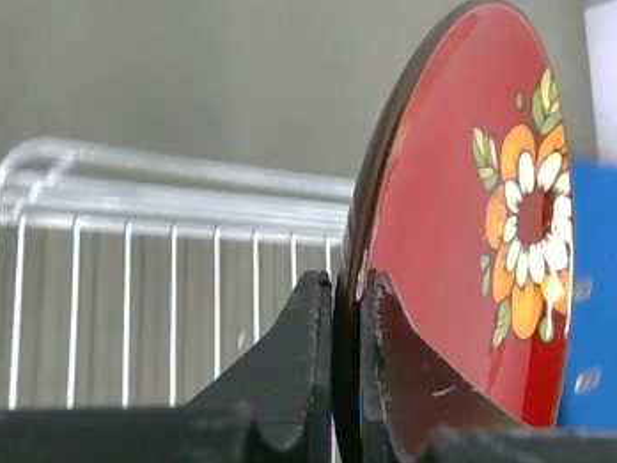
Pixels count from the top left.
**Distance of point (348, 91) relative to point (291, 39)? Use cm. Reply in plain English.**
Best guess: 6.6 cm.

**the depth at point (348, 91)? Use cm. Reply in plain English.**
About 56.0 cm.

**Quick one: depth of point (165, 183)? Use cm. Reply in plain English.**
I'd estimate 45.0 cm.

**What's the 3D distance point (165, 183) to point (465, 251)? Use cm. Reply in plain English.**
Estimated: 28.9 cm.

**Out of point (610, 415) and point (465, 251), which one is the farther away? Reply in plain English.**
It would be point (610, 415).

**does point (550, 84) sit further than 11 cm away from the lens**
yes

